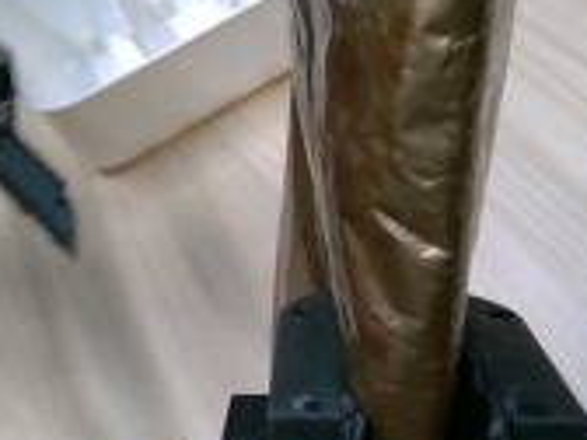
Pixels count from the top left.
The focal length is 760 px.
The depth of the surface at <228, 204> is 0.361 m.
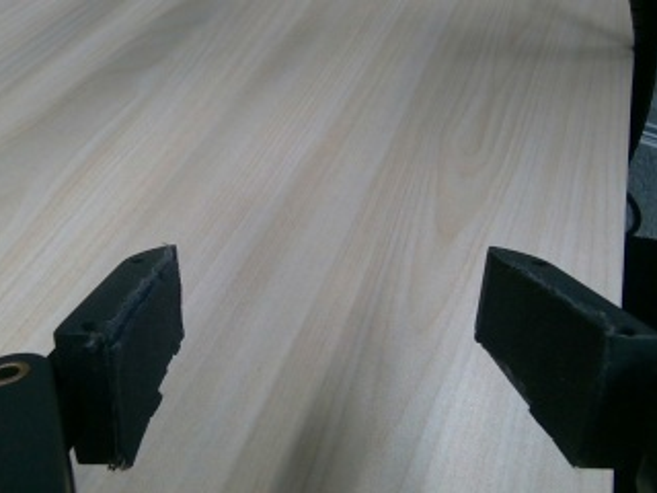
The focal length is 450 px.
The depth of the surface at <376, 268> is 0.177 m.
